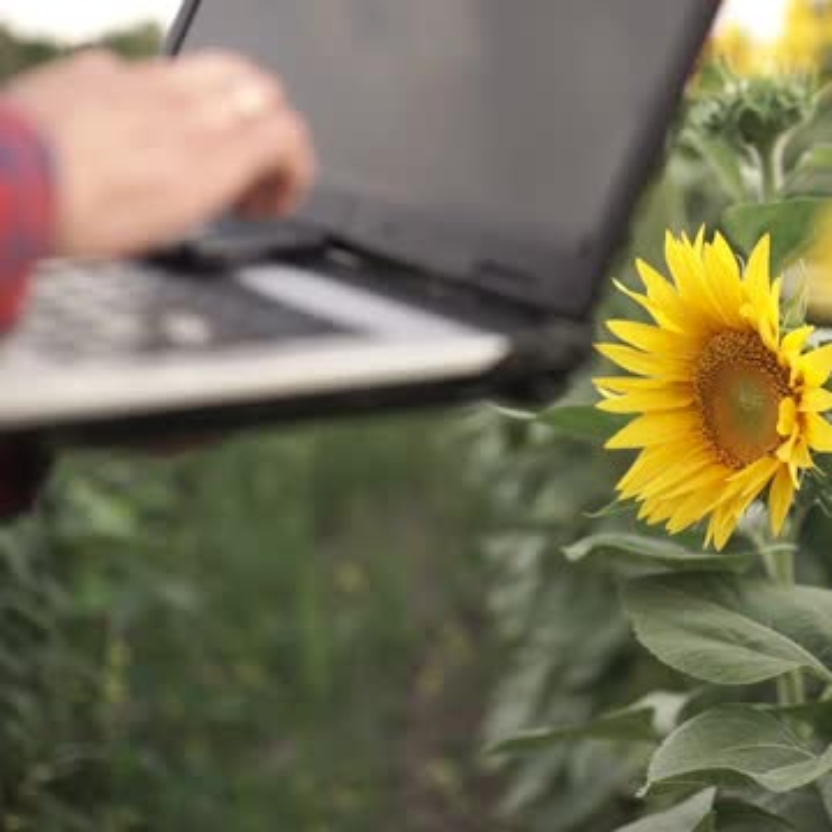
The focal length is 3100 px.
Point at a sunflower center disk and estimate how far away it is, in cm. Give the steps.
Pixel: (740, 396)
Endpoints: (733, 331), (745, 465)
Apparent size = √((745 - 733)² + (465 - 331)²) = 135 px
Actual size ≈ 6.4 cm
Depth = focal length × actual size / apparent size = 3100 × 6.4 / 135 = 147.0 cm
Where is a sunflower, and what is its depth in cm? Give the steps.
Pixel: (717, 391)
Endpoints: (701, 232), (726, 541)
Apparent size = √((726 - 701)² + (541 - 232)²) = 310 px
Actual size ≈ 14.8 cm
Depth = focal length × actual size / apparent size = 3100 × 14.8 / 310 = 148.0 cm
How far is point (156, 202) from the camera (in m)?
1.109
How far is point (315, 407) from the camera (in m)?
1.136
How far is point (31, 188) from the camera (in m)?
1.096
